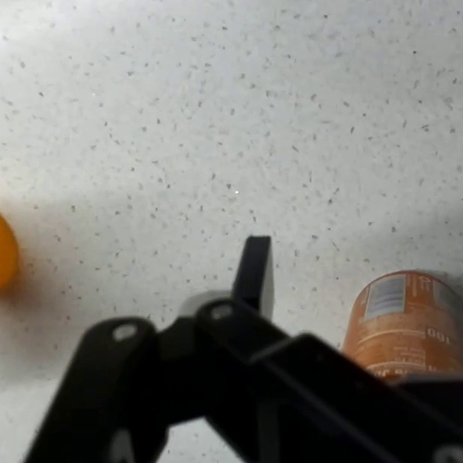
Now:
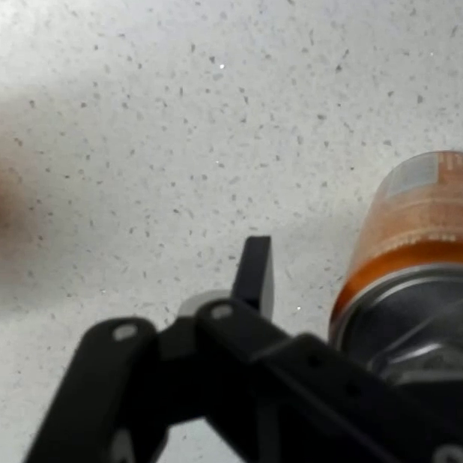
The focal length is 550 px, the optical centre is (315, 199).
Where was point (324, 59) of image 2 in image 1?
[318, 193]
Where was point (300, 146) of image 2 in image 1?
[295, 258]
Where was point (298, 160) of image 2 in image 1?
[294, 269]
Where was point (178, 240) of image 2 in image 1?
hidden
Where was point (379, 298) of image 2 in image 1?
hidden
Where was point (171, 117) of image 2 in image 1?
[191, 228]
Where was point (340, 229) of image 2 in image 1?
[325, 326]
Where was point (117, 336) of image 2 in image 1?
on the gripper
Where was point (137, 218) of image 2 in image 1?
[155, 307]
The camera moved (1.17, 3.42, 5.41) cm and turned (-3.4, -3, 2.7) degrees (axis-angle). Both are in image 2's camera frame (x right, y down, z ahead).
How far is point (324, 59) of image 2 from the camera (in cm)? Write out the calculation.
Same point in image 1: (318, 193)
Lens distortion: small
Without the rotation = (318, 193) rotated by (3.4, 3, -2.7) degrees = (346, 159)
Disparity in y = 159 − 59 = 100 px
Pixels from centre = 159 − 199 = -40 px
Depth = (focal length × move down − pixels from centre × move ahead) / disparity = (550 × 3.42 − (-40) × 5.41) / 100 = (1881 − (-216.4)) / 100 = 2097.4 / 100 = 21.0 cm
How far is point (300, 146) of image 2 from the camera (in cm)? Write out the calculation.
Same point in image 1: (295, 258)
Lens distortion: small
Without the rotation = (295, 258) rotated by (3.4, 3, -2.7) degrees = (326, 225)
Disparity in y = 225 − 146 = 79 px
Pixels from centre = 225 − 199 = 26 px
Depth = (focal length × move down − pixels from centre × move ahead) / disparity = (550 × 3.42 − 26 × 5.41) / 79 = (1881 − 140.66) / 79 = 1740.34 / 79 = 22.0 cm
